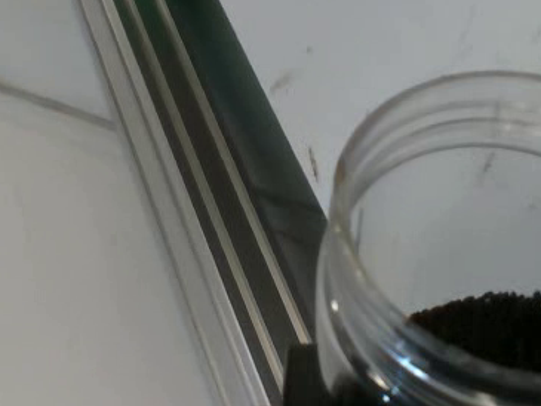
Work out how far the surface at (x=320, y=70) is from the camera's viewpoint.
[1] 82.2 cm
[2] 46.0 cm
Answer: [2] 46.0 cm
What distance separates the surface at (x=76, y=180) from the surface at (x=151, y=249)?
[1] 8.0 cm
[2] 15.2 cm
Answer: [1] 8.0 cm
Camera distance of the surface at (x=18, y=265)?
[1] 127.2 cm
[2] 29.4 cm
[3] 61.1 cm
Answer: [3] 61.1 cm
